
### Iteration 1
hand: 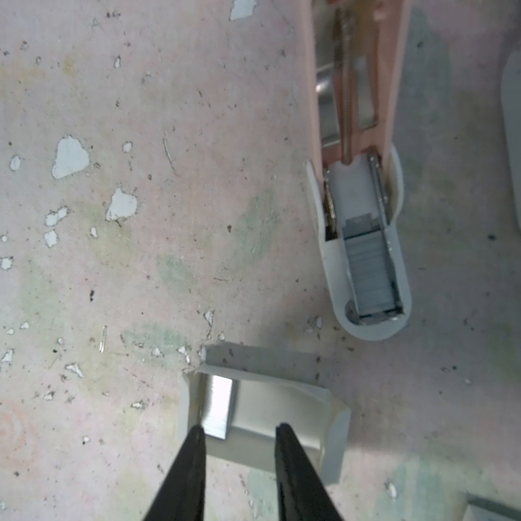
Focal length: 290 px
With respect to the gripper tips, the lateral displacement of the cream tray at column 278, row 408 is 2 cm right.
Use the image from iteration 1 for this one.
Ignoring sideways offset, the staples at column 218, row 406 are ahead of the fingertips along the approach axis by 3 cm.

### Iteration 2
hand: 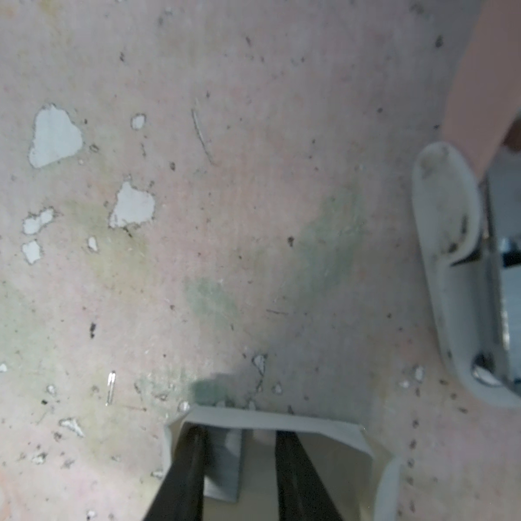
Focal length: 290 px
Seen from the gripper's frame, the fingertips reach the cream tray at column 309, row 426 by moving 2 cm right, 1 cm up and 0 cm back.
